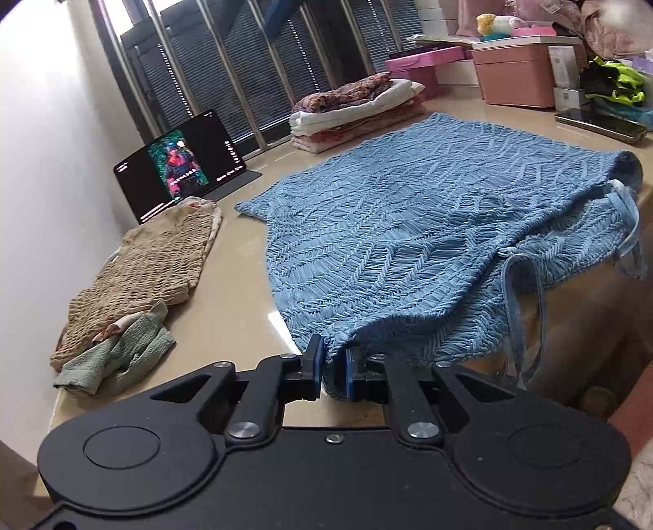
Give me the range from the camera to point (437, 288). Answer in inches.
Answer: That's 6.4 inches.
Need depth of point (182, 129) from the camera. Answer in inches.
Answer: Depth: 23.7 inches.
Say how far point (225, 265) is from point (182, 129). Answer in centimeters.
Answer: They're about 49.4 centimeters apart.
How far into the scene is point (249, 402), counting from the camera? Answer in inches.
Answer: It's 2.8 inches away.
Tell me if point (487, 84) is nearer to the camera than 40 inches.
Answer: Yep.
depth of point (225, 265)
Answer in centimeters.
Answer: 31.8 centimeters or so.
